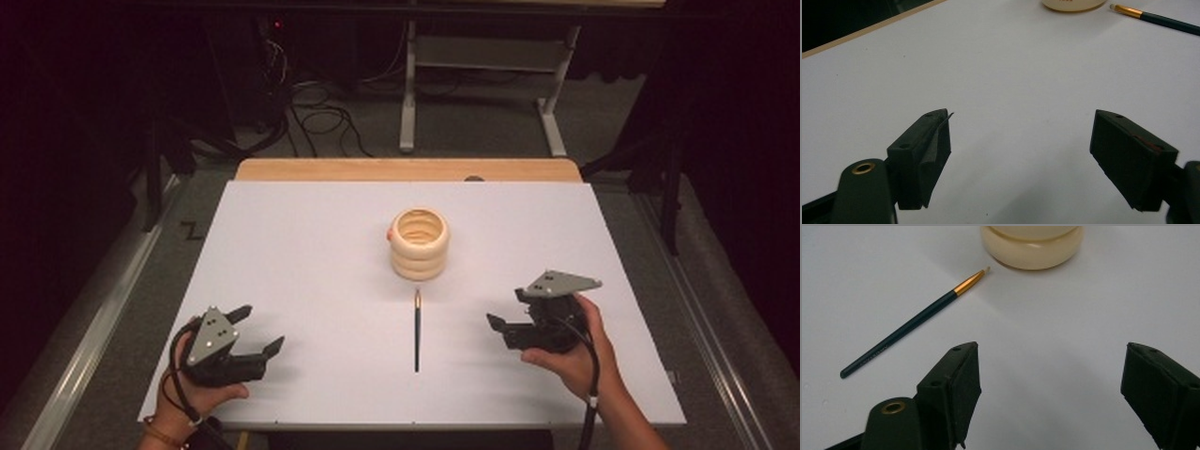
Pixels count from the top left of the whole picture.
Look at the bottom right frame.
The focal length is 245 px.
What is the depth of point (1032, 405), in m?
0.173
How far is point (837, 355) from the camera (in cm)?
19.2
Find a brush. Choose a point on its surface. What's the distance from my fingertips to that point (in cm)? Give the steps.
Where the fingertips would meet: pixel (1049, 364), depth ≈ 11.2 cm
Brush: pixel (913, 326), depth ≈ 20.3 cm
Ahead = object depth − fingertip depth = 20.3 − 11.2 = 9.1 cm
Right of the fingertips ≈ -10.6 cm
Down from the fingertips ≈ -2.7 cm
Straight-line distance = √(ahead² + right² + down²) = √(9.1² + (-10.6)² + (-2.7)²) = 14.2 cm
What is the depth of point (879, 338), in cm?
20.1
